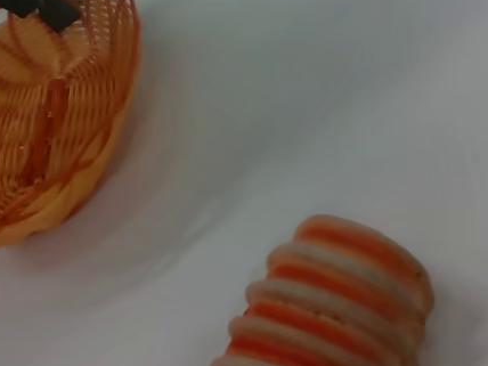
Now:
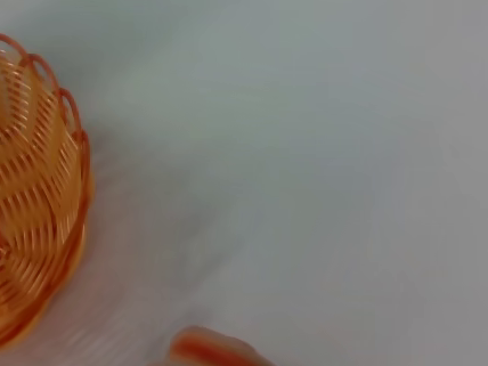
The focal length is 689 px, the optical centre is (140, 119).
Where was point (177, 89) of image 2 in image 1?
[279, 17]
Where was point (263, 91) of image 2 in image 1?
[370, 14]
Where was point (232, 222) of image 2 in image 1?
[342, 136]
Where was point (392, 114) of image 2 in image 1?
out of view
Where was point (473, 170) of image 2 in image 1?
out of view
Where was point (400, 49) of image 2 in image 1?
out of view
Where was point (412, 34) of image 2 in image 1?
out of view
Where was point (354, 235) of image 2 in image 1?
[472, 142]
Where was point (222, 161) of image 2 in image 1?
[330, 80]
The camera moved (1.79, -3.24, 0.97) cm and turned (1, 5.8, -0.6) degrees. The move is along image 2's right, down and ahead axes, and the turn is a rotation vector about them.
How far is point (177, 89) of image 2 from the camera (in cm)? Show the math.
In image 1: (279, 17)
Lens distortion: small
With the camera's turn undone = (279, 17) rotated by (-1, -5.8, 0.6) degrees = (208, 32)
Parallax in y = 32 - 89 = -57 px
Pixels from centre = 32 - 119 = -87 px
Depth = (focal length * move down - pixels from centre * move ahead) / parallax = (689 * (-3.24) - (-87) * 0.97) / (-57) = (-2232.36 - (-84.39)) / (-57) = -2147.97 / (-57) = 37.7 cm
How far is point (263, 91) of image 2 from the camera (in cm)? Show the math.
In image 1: (370, 14)
Lens distortion: small
With the camera's turn undone = (370, 14) rotated by (-1, -5.8, 0.6) degrees = (295, 31)
Parallax in y = 31 - 91 = -60 px
Pixels from centre = 31 - 119 = -88 px
Depth = (focal length * move down - pixels from centre * move ahead) / parallax = (689 * (-3.24) - (-88) * 0.97) / (-60) = (-2232.36 - (-85.36)) / (-60) = -2147 / (-60) = 35.8 cm
